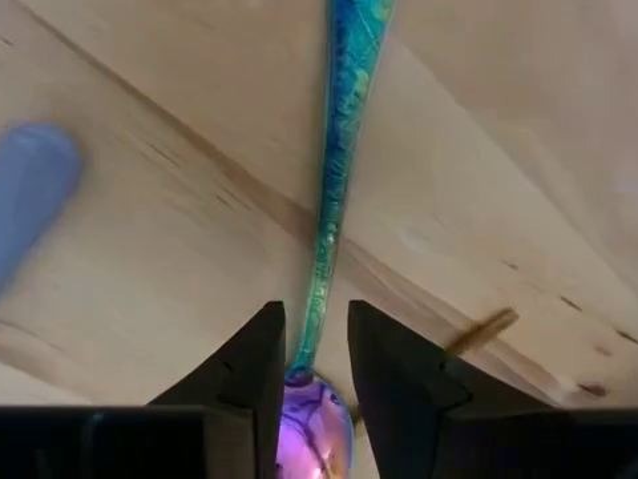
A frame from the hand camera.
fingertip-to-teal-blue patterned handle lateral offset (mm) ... right by 7
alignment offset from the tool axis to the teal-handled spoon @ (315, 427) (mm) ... left by 0, down by 44
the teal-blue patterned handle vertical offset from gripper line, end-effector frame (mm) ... up by 63
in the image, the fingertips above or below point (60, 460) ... above
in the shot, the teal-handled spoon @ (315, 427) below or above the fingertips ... below
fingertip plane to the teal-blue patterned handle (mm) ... 9
